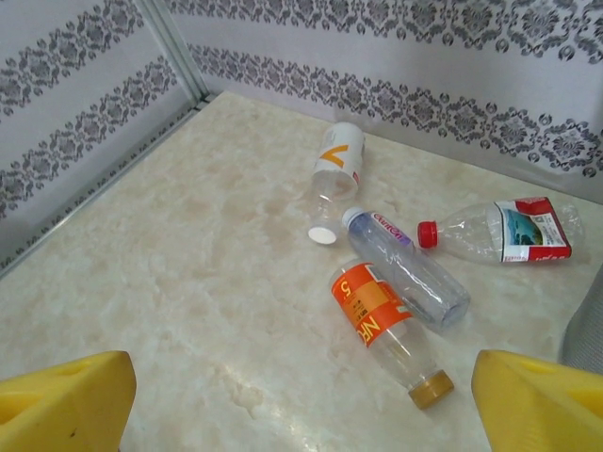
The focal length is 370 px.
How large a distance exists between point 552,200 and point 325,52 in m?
0.372

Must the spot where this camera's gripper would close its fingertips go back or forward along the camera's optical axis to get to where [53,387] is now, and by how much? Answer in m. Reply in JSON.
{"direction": "back", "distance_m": 0.022}

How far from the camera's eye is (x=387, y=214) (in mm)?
513

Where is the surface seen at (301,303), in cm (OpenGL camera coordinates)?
(0.0, -9.2, -46.5)

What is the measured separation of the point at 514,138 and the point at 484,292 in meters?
0.195

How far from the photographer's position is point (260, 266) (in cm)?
51.6

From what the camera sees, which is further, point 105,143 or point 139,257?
point 105,143

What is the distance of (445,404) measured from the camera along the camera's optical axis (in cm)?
35.8

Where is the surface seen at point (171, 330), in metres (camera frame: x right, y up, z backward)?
(-0.172, -0.134, -0.490)

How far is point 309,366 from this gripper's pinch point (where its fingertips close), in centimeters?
34.2

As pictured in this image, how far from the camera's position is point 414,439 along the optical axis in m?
0.348

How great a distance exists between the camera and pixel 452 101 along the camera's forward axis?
0.472 metres

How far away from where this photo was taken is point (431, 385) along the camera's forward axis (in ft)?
1.100

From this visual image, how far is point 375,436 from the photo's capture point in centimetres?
35.7

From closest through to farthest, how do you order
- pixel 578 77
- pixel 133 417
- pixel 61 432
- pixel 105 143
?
pixel 61 432 → pixel 578 77 → pixel 133 417 → pixel 105 143

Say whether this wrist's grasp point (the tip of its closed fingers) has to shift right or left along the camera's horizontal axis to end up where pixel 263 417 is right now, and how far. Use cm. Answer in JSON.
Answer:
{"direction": "left", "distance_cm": 4.2}

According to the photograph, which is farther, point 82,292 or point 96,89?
point 96,89

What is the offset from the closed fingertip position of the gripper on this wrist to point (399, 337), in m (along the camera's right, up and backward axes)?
(0.093, -0.069, -0.264)

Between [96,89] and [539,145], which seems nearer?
[539,145]

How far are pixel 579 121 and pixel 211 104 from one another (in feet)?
2.196

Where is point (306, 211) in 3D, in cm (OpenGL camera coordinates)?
(0.7, 2.8, -55.5)

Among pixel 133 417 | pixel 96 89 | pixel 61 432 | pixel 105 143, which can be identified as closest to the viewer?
pixel 61 432

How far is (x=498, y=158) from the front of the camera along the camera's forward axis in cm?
48.7

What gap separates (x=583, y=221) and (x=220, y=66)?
2.265ft

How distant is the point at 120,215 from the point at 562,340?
0.674 metres

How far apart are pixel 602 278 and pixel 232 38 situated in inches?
25.94

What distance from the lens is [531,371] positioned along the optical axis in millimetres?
78
